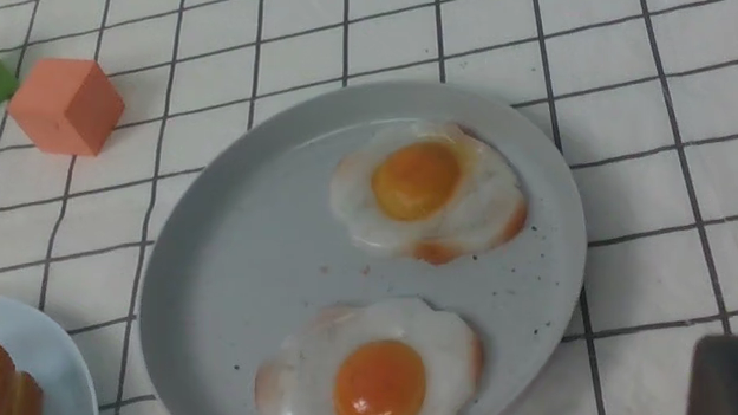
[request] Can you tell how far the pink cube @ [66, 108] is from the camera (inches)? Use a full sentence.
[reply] The pink cube @ [66, 108] has a depth from the camera of 20.4 in.
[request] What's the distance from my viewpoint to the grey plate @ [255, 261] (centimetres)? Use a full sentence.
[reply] From the lens, the grey plate @ [255, 261] is about 46.4 cm away.
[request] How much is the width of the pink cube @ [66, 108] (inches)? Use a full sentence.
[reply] A gripper closing on the pink cube @ [66, 108] needs an opening of about 1.9 in.
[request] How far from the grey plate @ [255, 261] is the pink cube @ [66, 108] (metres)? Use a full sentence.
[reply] As the crow flies, the pink cube @ [66, 108] to the grey plate @ [255, 261] is 0.130 m.
